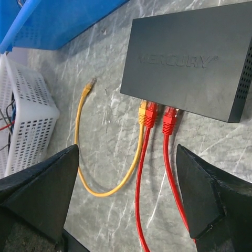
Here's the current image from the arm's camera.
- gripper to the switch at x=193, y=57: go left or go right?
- Right.
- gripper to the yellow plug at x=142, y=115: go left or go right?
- Right.
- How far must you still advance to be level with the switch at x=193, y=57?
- 10.0 centimetres.
